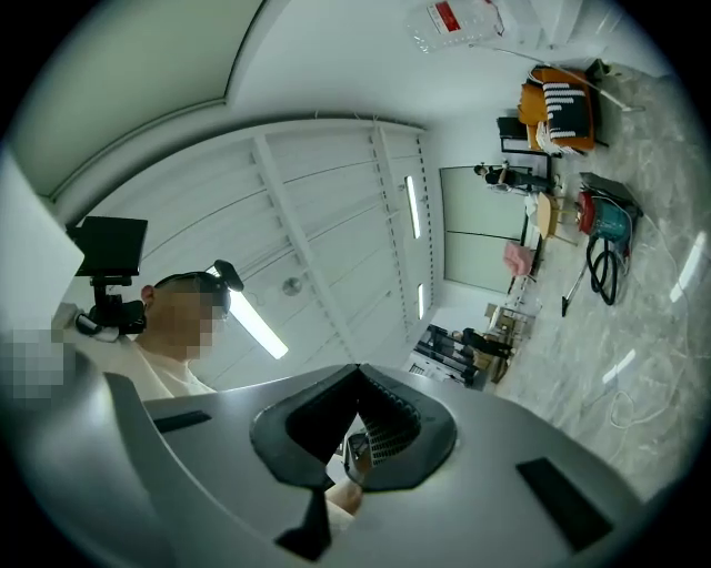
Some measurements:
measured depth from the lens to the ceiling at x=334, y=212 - 2.16 metres
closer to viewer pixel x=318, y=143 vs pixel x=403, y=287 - pixel x=318, y=143
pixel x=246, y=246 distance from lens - 1.52 metres
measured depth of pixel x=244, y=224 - 1.45 metres
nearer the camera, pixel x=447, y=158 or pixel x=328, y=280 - pixel x=328, y=280
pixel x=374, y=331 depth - 3.55 metres
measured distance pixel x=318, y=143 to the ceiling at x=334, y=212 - 0.92 metres
